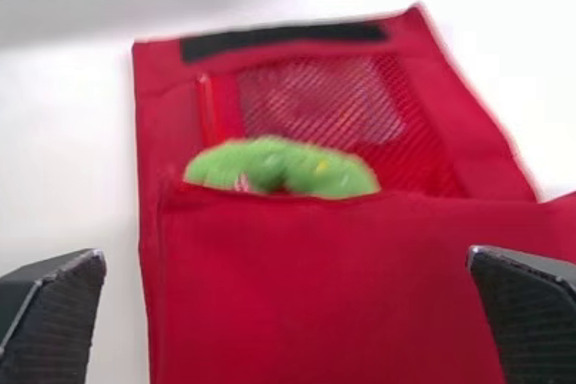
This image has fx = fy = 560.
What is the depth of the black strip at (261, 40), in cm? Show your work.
Real size ≈ 12.0 cm
Edge pixels: (181, 49), (380, 28)
Apparent size = √((380 - 181)² + (49 - 28)²) = 200 px
Distance from the camera = focal length · real size / apparent size = 560 · 12.0 / 200 = 33.6 cm
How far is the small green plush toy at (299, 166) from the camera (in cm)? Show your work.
Real size ≈ 7.6 cm
Edge pixels: (194, 159), (372, 172)
Apparent size = √((372 - 194)² + (172 - 159)²) = 178 px
Distance from the camera = focal length · real size / apparent size = 560 · 7.6 / 178 = 23.9 cm
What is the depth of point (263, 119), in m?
0.279
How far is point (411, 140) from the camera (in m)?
0.265
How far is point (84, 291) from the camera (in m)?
0.093
